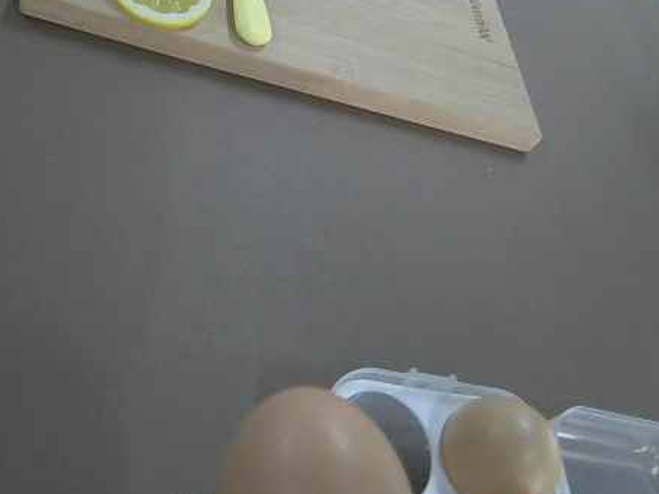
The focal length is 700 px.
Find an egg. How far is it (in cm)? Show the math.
Pixel: (305, 456)
Edges: (229, 451), (394, 451)
Apparent span = 394 − 229 = 165 px
Real span ≈ 3.9 cm
Depth = focal length × real span ÷ apparent span = 700 × 3.9 ÷ 165 = 16.5 cm
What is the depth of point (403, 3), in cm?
49.4
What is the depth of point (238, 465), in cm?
16.2
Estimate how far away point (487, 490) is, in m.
0.249
